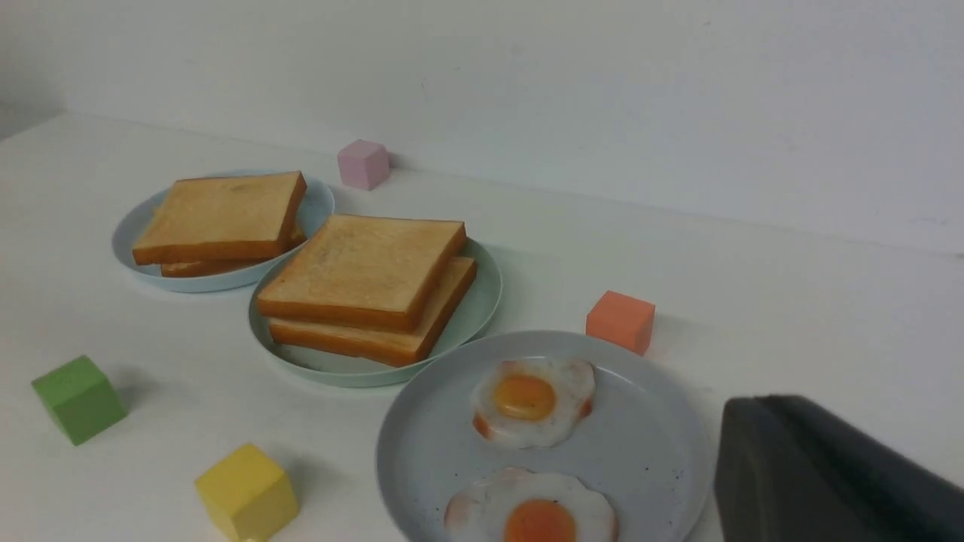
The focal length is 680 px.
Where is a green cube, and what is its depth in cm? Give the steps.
Location: (77, 399)
Endpoints: (60, 367), (100, 431)
Size in the image = sqrt((100 - 60)**2 + (431 - 367)**2) = 75 px
Physical size ~ 4.8 cm
Depth = focal length * physical size / size in the image = 680 * 4.8 / 75 = 43.5 cm
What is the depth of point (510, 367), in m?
0.452
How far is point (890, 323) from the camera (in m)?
0.489
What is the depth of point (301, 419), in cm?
43.8
